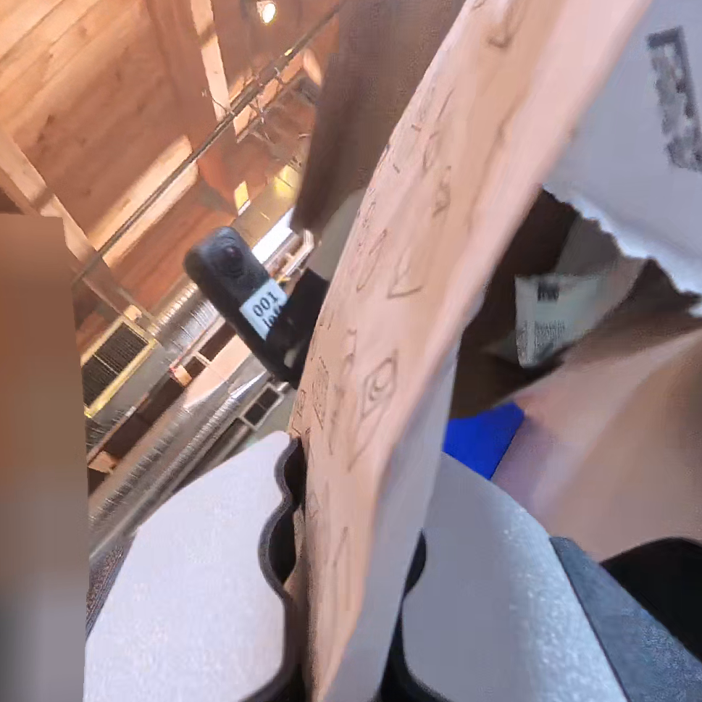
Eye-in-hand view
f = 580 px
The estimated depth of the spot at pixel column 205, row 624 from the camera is 7.2 centimetres.
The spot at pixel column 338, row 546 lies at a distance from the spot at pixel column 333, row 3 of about 502.9 centimetres.
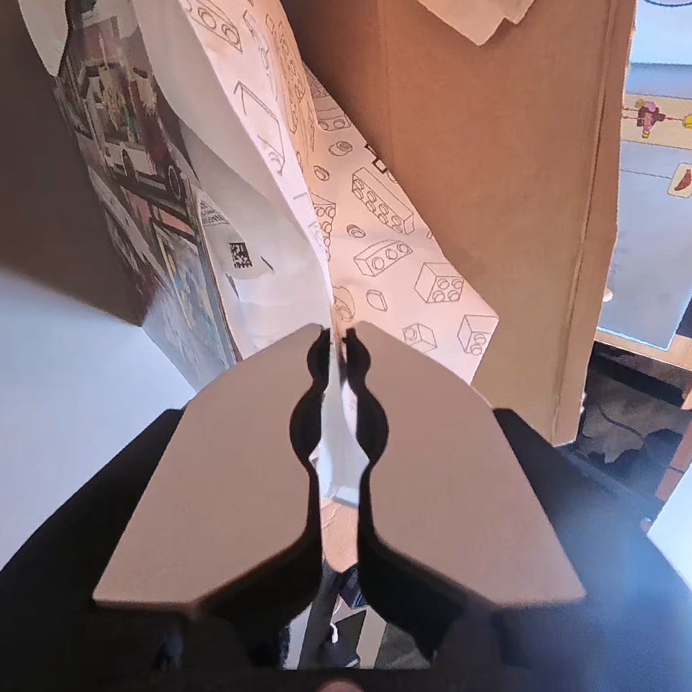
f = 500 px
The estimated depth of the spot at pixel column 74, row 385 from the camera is 41.8 centimetres.
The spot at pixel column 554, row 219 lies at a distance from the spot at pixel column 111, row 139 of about 20.0 centimetres.
